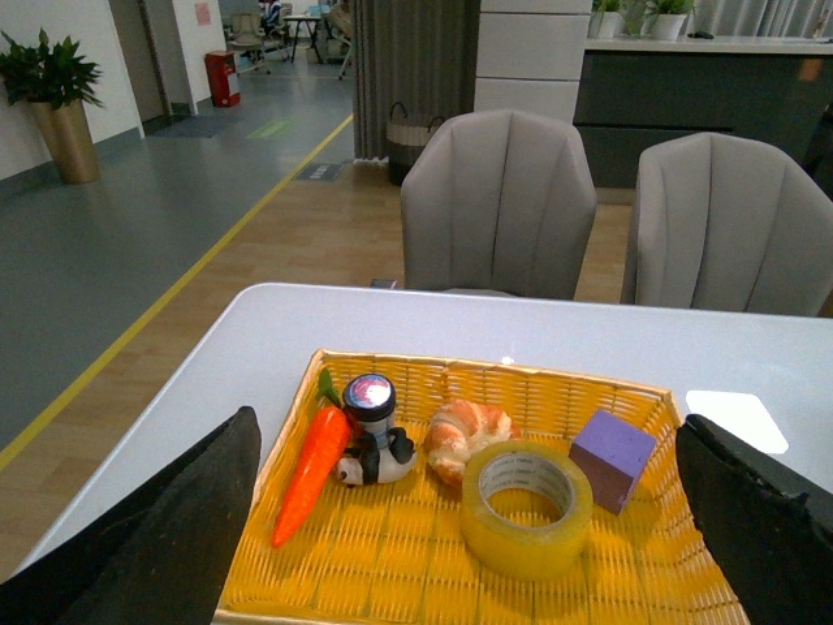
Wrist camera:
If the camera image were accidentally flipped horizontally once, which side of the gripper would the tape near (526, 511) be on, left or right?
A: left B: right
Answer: A
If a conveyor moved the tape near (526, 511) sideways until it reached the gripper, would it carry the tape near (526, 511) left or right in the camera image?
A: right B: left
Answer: B
